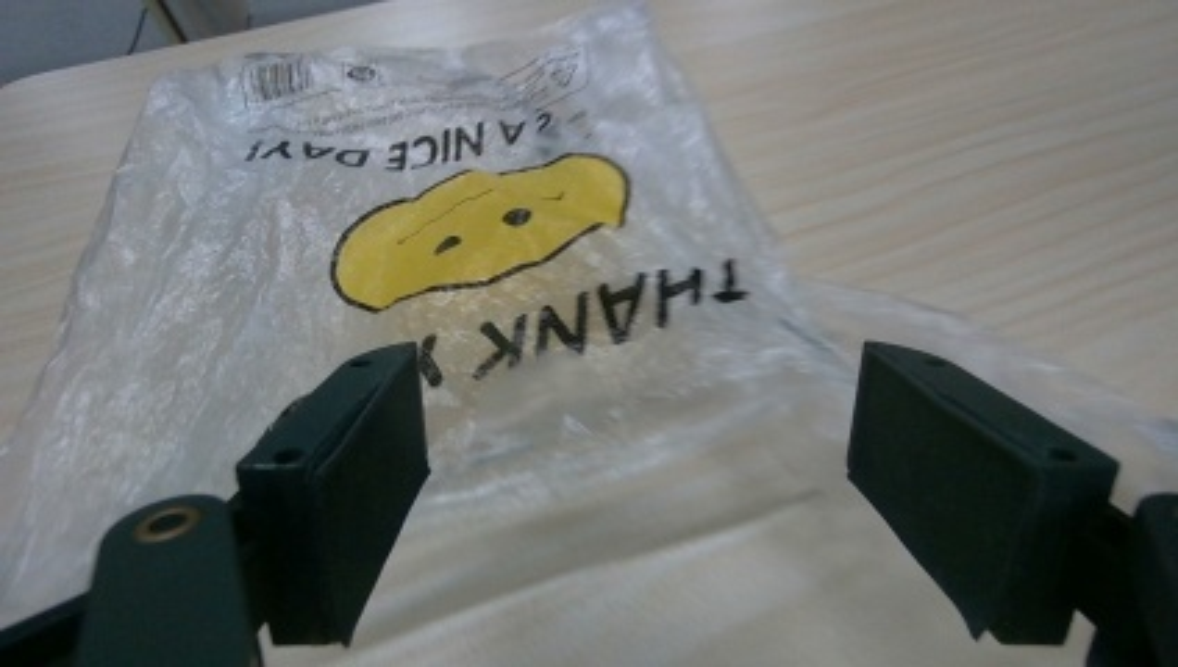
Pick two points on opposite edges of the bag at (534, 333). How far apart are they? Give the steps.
Actual span ≈ 28.3 cm
Opposite edges: (62, 333), (979, 333)
Span in the image = 979 - 62 = 917 px
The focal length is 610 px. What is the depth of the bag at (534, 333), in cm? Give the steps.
Distance = focal length × actual span / span in the image = 610 × 28.3 / 917 = 18.8 cm
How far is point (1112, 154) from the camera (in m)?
0.217
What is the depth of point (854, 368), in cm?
17.0
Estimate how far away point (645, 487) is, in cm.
15.3
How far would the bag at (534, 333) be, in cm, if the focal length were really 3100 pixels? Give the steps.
Distance = focal length × actual span / span in the image = 3100 × 28.3 / 917 = 95.7 cm
